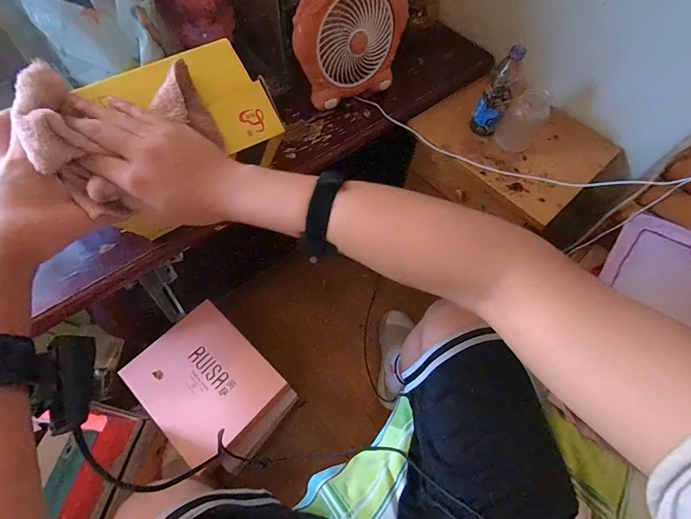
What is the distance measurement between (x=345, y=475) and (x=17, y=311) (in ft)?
1.668

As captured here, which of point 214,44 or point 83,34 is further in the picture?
point 83,34

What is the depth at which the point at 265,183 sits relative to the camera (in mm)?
308

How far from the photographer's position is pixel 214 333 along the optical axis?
2.675ft

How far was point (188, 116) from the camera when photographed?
1.137ft

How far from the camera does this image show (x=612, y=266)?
0.697 metres

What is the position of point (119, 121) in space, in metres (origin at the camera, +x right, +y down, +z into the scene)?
(-0.205, -0.125, 0.310)

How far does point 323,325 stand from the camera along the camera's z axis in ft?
3.371

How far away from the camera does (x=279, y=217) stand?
0.311 m

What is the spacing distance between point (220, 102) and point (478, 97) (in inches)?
24.85

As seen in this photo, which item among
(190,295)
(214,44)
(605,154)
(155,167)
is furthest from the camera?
(190,295)

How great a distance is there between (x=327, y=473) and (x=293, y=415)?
39.1cm

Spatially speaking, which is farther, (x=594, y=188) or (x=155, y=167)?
(x=594, y=188)

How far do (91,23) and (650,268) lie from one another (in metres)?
1.159

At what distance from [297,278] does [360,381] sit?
0.351 metres

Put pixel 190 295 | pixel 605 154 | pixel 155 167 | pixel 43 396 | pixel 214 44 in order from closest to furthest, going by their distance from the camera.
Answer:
pixel 43 396 < pixel 155 167 < pixel 214 44 < pixel 605 154 < pixel 190 295

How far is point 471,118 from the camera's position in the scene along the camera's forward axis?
81.3 cm

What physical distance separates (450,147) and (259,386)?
725mm

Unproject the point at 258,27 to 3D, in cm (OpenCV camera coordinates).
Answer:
(-19.9, -53.0, 78.1)

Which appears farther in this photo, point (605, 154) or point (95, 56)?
point (605, 154)

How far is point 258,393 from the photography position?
763mm

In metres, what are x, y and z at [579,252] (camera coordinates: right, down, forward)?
(0.578, -0.018, 0.844)

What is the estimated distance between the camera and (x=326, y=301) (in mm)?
1030
